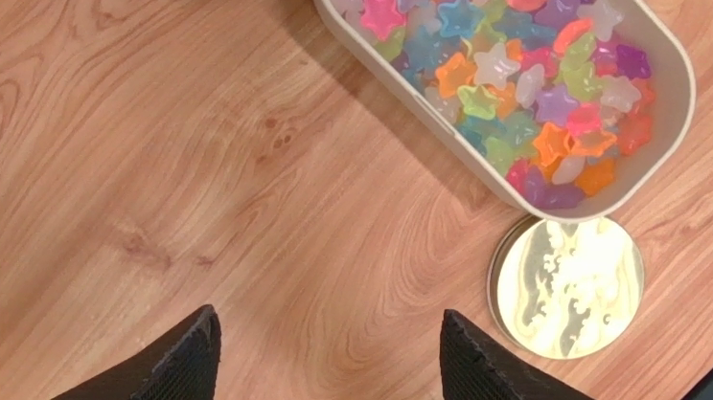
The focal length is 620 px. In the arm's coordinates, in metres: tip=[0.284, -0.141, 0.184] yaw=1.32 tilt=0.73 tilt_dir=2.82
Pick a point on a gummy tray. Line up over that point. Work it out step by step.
Gummy tray: at (653, 34)
Spot straight below the gripper: (309, 231)
Error right in the image ≈ 0.157 m
Error up in the image ≈ 0.096 m
Image right, in the arm's axes = (cos(yaw), sin(yaw)) = (cos(1.32), sin(1.32)) = (0.248, 0.969)
Image up, in the arm's axes = (-sin(yaw), cos(yaw)) = (-0.969, 0.248)
Move = error right × image right + error up × image up = 0.157 × (0.248, 0.969) + 0.096 × (-0.969, 0.248) = (-0.054, 0.176) m
New position = tip + move = (0.284, -0.141) + (-0.054, 0.176) = (0.230, 0.035) m
Distance to move = √((-0.054)² + 0.176²) = 0.184 m
Lined up before moving (within 0.02 m)? 0.184 ≥ 0.02, so no
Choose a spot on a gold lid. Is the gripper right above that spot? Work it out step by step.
Gold lid: at (567, 266)
Spot straight below the gripper: (309, 231)
Error right in the image ≈ 0.137 m
Error up in the image ≈ -0.018 m
Image right, in the arm's axes = (cos(yaw), sin(yaw)) = (cos(1.32), sin(1.32)) = (0.248, 0.969)
Image up, in the arm's axes = (-sin(yaw), cos(yaw)) = (-0.969, 0.248)
Move = error right × image right + error up × image up = 0.137 × (0.248, 0.969) + (-0.018) × (-0.969, 0.248) = (0.051, 0.128) m
New position = tip + move = (0.284, -0.141) + (0.051, 0.128) = (0.335, -0.013) m
Distance to move = √(0.051² + 0.128²) = 0.138 m
Lined up (within 0.02 m)? 0.138 ≥ 0.02, so no
